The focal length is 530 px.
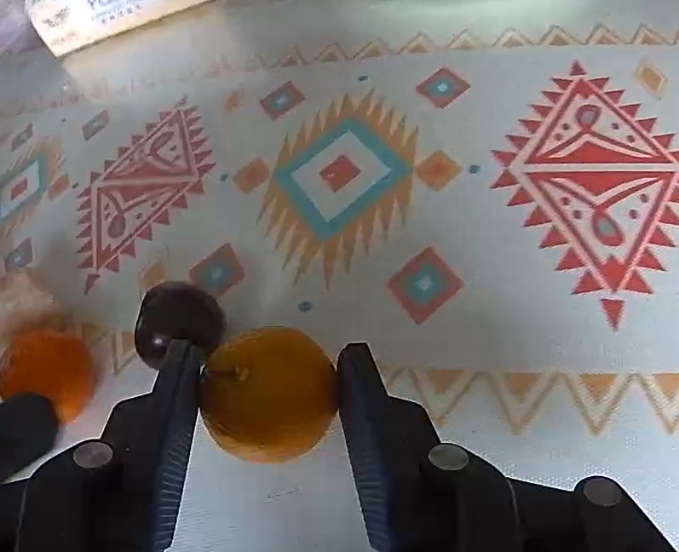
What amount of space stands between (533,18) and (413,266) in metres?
0.140

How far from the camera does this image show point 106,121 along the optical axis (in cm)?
25.7

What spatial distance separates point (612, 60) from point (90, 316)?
232 millimetres

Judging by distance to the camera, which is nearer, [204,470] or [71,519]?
[71,519]

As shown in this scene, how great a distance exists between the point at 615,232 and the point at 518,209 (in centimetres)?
3.3

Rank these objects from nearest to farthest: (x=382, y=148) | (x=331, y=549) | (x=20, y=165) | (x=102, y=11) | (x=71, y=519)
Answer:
(x=71, y=519) < (x=331, y=549) < (x=382, y=148) < (x=20, y=165) < (x=102, y=11)

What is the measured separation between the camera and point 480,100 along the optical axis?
0.189 metres

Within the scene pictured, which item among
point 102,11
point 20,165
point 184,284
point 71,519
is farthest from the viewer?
point 102,11

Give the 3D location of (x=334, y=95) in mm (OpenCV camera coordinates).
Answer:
(-1, -76, 214)

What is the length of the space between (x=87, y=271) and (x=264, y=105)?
106mm

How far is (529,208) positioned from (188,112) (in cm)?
16.6

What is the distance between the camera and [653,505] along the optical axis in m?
0.103

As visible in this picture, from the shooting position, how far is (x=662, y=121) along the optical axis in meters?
0.160

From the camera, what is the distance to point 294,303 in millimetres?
164

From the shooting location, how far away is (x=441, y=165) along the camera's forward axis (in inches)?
6.98

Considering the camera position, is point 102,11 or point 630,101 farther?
point 102,11

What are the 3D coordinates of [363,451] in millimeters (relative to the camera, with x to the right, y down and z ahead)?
(5, 32, 91)

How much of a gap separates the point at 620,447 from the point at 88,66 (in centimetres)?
36.3

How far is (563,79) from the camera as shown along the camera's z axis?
0.601 ft

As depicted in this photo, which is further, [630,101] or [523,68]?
[523,68]

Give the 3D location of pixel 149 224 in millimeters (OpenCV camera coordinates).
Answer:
(-76, -20, 201)

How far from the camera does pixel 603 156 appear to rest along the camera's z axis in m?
0.160

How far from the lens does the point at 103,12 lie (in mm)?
295
